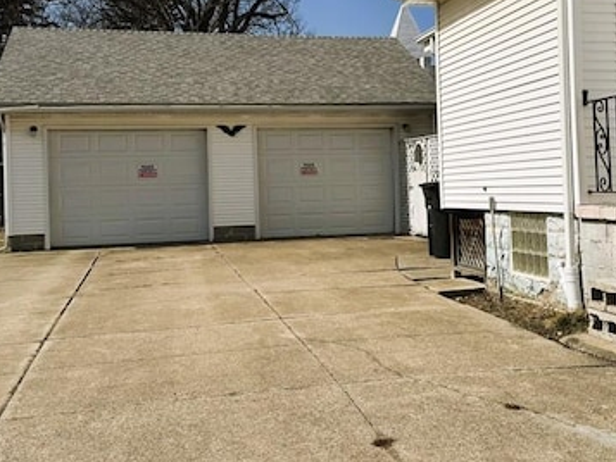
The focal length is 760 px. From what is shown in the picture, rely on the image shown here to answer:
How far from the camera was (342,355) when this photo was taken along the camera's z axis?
546 centimetres

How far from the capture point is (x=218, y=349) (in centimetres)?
588

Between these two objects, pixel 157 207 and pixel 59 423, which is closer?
pixel 59 423

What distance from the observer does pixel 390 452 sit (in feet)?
11.8

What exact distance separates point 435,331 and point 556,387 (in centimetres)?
172

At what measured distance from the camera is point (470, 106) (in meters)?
8.38

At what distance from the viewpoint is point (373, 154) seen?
1596 cm

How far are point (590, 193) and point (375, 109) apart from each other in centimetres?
969

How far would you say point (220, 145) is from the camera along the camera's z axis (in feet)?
50.3

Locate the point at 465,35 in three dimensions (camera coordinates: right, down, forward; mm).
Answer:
(1777, -2218, 8398)

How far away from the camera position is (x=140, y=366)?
18.1 ft

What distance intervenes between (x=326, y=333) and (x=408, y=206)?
9.56 metres

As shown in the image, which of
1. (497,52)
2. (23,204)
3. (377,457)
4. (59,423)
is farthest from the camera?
(23,204)

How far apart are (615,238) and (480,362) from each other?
1570 mm

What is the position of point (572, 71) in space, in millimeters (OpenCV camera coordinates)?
(2177, -1314, 6059)

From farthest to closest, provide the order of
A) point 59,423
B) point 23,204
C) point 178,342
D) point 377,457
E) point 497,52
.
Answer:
point 23,204 → point 497,52 → point 178,342 → point 59,423 → point 377,457

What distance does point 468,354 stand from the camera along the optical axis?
5.38 metres

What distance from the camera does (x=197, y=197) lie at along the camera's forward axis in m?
15.5

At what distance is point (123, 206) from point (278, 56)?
5.15m

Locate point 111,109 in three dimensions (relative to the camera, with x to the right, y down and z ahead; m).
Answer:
(-3.69, -2.31, 14.67)

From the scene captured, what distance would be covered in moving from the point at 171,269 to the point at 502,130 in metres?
5.43

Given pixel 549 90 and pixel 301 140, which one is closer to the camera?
pixel 549 90

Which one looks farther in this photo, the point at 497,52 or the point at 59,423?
the point at 497,52
